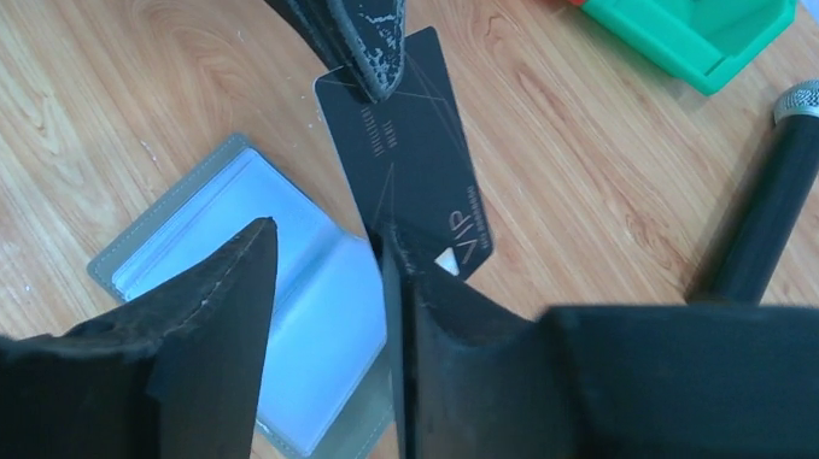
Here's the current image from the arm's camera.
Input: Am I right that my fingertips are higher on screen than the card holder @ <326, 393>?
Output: yes
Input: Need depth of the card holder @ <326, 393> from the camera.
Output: around 21 cm
